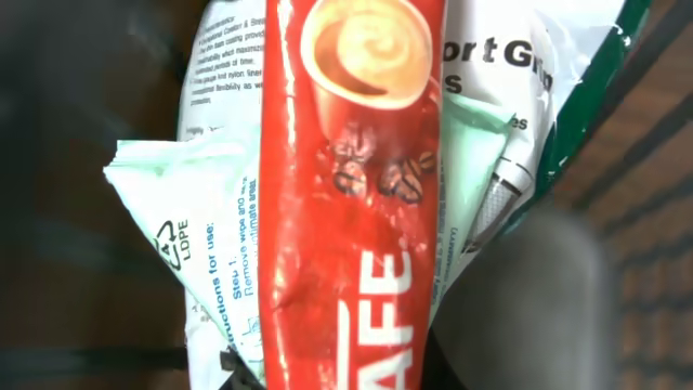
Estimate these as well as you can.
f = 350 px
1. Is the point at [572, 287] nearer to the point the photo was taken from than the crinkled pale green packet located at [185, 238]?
No
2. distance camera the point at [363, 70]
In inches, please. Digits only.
2.5
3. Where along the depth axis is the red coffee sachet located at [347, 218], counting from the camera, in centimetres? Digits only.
6.2
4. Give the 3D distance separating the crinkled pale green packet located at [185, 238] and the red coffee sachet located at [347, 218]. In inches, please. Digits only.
1.5
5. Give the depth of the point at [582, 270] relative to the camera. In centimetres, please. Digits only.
26.7
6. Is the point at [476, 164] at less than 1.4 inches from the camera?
No
